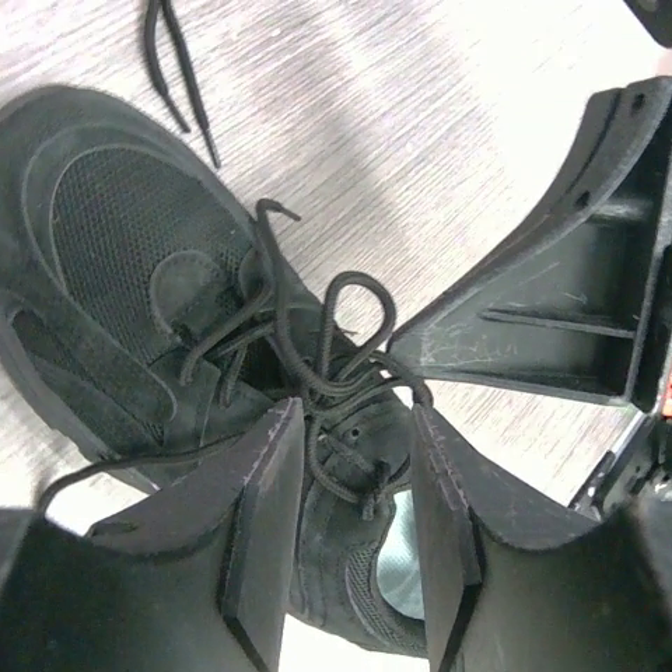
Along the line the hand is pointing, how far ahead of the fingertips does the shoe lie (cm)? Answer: 4.4 centimeters
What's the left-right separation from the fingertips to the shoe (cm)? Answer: left: 6.0 centimeters
